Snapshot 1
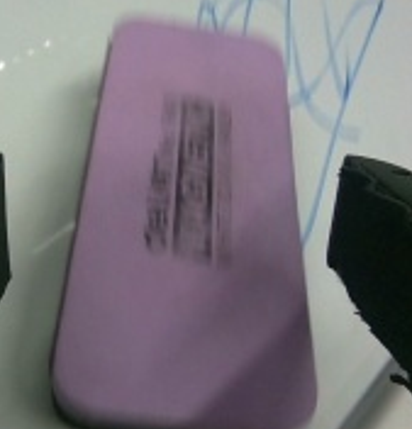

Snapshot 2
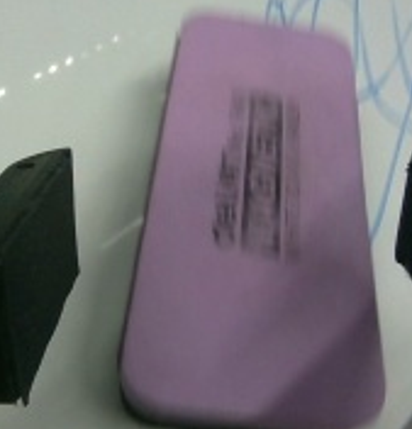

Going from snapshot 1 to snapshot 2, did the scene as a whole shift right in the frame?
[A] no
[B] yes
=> [B] yes
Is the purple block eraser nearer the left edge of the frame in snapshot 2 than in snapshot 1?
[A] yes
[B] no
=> [B] no
